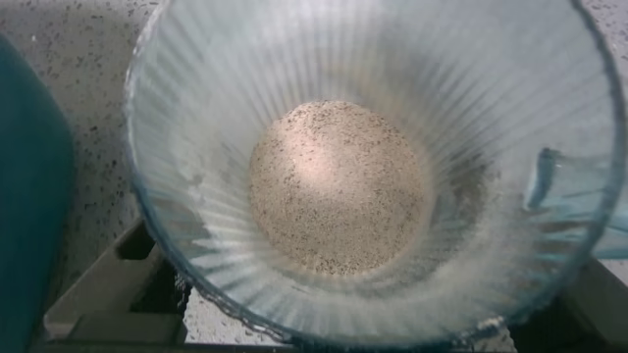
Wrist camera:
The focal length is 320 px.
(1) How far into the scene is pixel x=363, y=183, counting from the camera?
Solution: 5.6 inches
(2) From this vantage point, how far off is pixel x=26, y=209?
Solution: 4.9 inches
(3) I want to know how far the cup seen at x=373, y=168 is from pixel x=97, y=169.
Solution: 5.6 inches
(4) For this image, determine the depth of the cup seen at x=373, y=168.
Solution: 5.7 inches
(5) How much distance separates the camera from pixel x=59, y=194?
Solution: 5.7 inches
